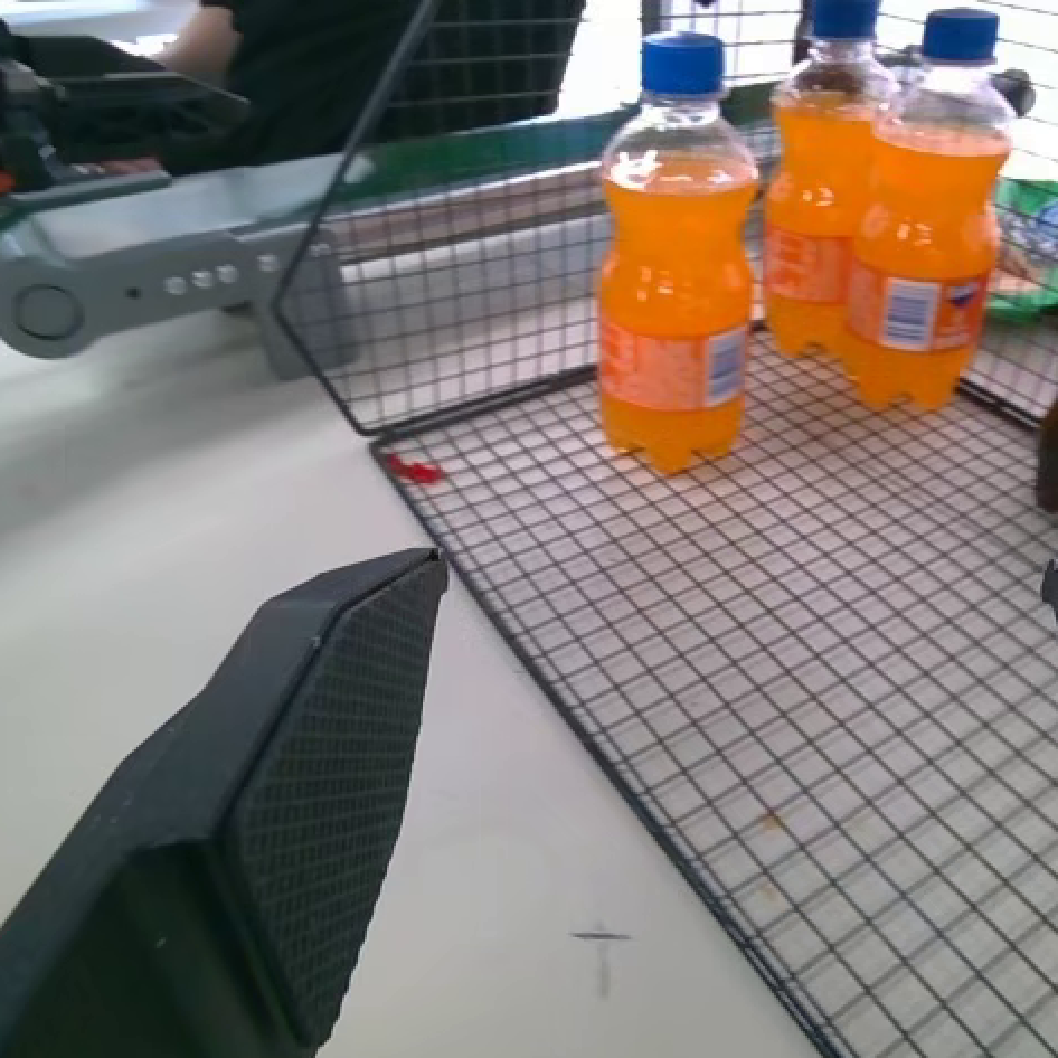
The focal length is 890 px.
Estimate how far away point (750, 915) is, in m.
0.229
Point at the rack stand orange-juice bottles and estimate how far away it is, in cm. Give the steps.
Position in the image: (674, 271)
Opposite edges: (605, 253), (748, 253)
Apparent size = 748 - 605 = 143 px
Real size: about 5.4 cm
Depth = focal length * real size / apparent size = 890 * 5.4 / 143 = 33.6 cm
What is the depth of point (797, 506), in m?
0.366
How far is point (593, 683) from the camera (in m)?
0.291
